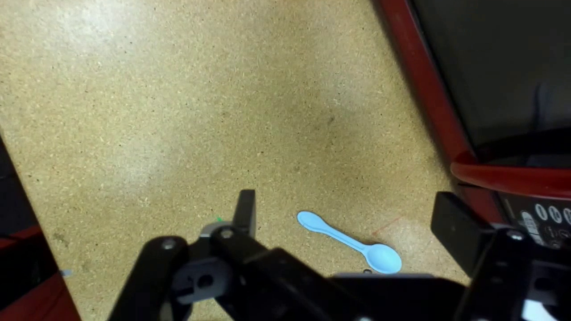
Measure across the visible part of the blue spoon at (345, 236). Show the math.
Physical size ≈ 14.4 cm
Edges: (303, 211), (400, 269)
Size in pixels = √((400 − 303)² + (269 − 211)²) = 113 px
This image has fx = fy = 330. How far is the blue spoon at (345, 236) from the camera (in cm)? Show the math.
Depth = focal length × physical size ÷ size in pixels = 330 × 14.4 ÷ 113 = 42.1 cm
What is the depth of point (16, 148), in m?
0.326
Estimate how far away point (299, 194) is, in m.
0.388
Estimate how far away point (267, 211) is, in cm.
38.0
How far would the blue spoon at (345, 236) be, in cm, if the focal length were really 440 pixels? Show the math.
Depth = focal length × physical size ÷ size in pixels = 440 × 14.4 ÷ 113 = 56.1 cm
